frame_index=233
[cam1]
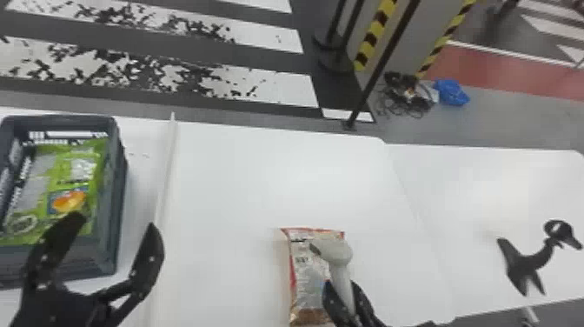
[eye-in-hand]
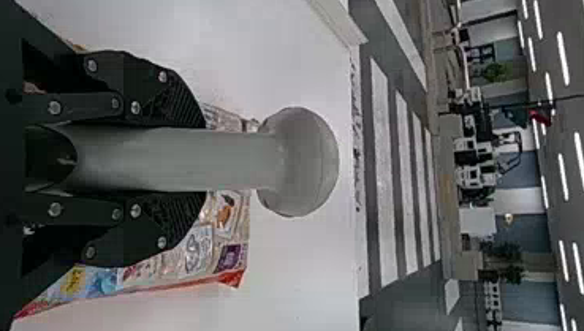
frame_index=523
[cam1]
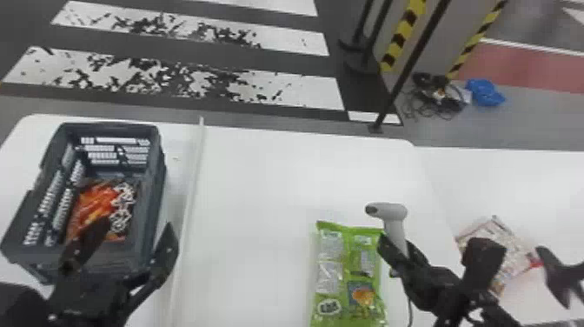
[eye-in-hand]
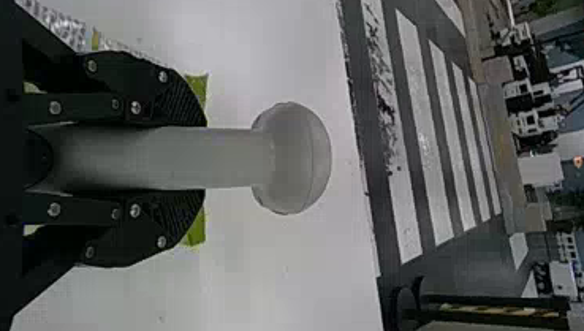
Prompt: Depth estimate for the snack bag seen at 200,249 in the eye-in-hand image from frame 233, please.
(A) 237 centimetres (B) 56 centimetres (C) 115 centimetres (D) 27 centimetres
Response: D

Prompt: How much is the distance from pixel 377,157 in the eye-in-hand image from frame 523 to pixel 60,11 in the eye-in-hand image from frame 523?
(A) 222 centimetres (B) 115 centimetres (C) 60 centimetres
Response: A

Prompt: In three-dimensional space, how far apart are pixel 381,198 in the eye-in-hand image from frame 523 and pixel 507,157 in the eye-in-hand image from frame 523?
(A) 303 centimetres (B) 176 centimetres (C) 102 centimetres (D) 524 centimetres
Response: D

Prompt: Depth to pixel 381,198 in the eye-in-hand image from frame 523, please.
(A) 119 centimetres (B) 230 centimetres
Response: B

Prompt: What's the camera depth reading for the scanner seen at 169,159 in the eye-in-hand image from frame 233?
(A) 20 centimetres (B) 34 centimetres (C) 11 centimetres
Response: A

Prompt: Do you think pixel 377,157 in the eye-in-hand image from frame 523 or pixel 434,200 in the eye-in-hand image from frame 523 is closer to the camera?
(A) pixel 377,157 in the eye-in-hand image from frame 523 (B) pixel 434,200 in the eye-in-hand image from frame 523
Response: A

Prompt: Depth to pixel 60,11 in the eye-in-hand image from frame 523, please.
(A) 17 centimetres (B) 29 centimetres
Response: B

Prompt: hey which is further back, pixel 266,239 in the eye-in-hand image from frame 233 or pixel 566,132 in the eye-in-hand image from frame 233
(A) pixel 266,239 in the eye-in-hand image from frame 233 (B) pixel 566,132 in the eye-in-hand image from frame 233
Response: B

